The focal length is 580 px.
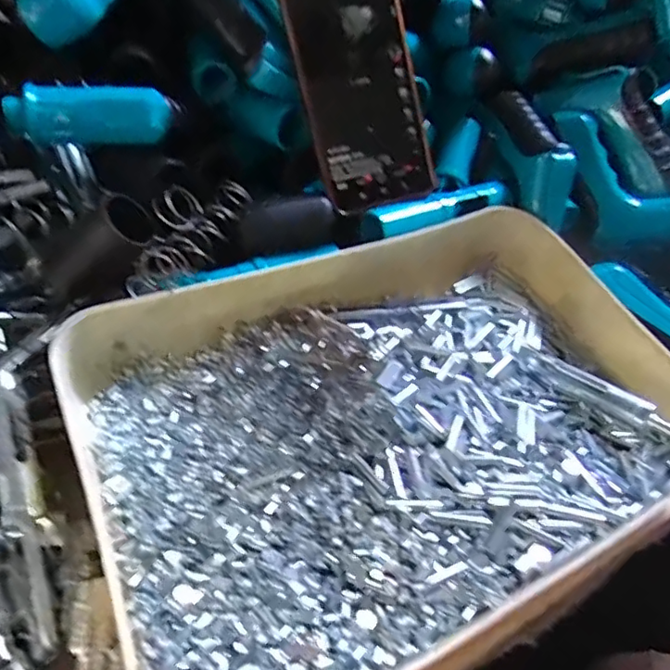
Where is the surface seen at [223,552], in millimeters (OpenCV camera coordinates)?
(-51, 100, 266)

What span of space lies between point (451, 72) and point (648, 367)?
0.267 m

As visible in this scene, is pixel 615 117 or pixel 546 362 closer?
pixel 546 362

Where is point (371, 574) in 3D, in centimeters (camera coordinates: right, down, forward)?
(1.7, 11.0, 26.5)

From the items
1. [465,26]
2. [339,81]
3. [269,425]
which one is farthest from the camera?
[465,26]

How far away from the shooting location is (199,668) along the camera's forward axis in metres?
0.235

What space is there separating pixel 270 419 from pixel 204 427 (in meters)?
0.036

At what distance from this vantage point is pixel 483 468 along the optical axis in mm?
293

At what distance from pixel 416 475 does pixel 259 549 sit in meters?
0.084

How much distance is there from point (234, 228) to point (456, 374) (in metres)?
0.162

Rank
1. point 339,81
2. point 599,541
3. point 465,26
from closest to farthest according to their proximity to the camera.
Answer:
point 599,541
point 339,81
point 465,26

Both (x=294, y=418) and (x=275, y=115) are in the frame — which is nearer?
(x=294, y=418)

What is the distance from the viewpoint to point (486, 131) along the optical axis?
1.476 feet

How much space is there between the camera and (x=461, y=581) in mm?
262

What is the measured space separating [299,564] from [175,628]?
0.059 meters

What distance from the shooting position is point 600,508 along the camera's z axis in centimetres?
29.2

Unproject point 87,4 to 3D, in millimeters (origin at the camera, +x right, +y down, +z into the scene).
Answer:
(-147, -196, 347)

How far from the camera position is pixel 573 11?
0.473 meters

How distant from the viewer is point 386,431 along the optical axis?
1.005ft

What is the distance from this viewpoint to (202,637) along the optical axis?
243 millimetres

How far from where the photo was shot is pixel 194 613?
0.815 ft

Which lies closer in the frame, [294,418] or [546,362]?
[294,418]

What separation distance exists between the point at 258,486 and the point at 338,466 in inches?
1.65
